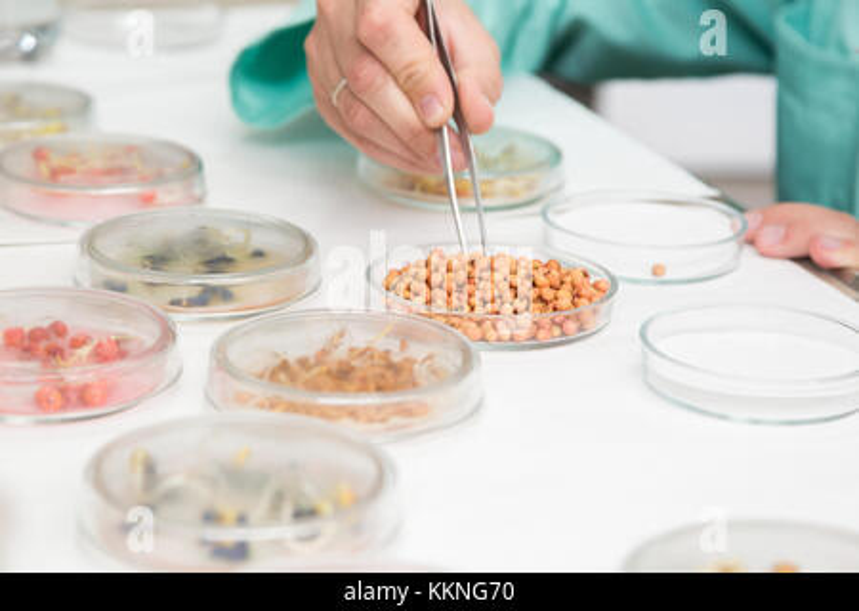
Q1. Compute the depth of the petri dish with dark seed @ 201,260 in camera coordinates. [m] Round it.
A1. 0.75 m

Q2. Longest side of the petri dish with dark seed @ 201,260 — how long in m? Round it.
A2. 0.10 m

